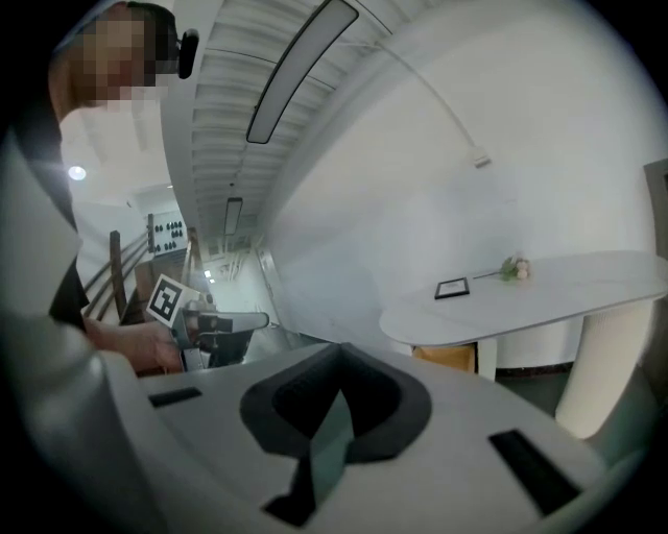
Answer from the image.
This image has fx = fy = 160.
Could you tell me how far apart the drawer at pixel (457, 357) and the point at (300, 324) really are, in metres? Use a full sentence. The actual distance between the drawer at pixel (457, 357) and the point at (300, 324) is close to 2.51 m.
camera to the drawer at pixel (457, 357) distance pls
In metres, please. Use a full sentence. In camera coordinates, the drawer at pixel (457, 357) has a depth of 0.45 m.
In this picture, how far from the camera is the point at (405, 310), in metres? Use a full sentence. The point at (405, 310) appears at a camera distance of 0.68 m.
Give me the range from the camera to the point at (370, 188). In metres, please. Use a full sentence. From where the picture was taken, the point at (370, 188) is about 1.08 m away.
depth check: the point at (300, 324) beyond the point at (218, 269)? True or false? False
